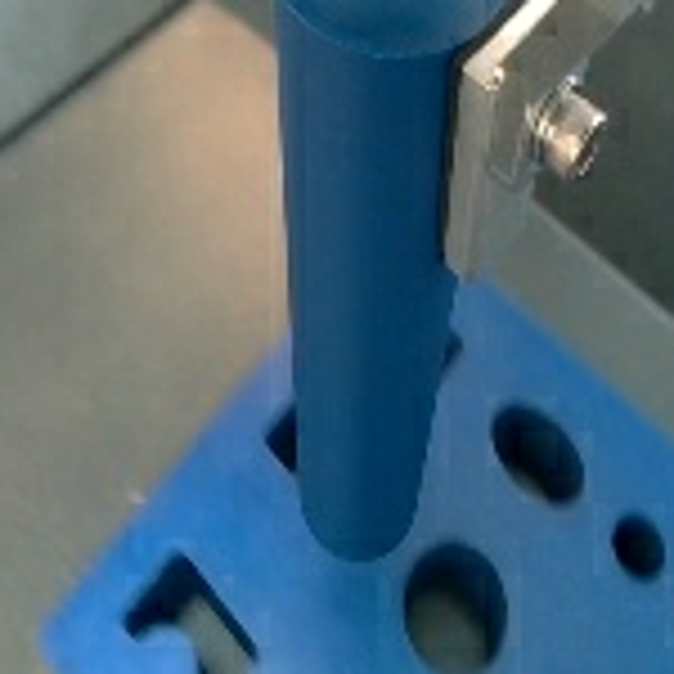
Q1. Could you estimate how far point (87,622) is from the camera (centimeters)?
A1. 29cm.

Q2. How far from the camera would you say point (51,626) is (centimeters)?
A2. 29cm.

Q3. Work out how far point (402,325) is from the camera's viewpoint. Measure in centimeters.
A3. 15cm.

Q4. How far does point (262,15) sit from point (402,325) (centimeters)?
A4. 41cm.

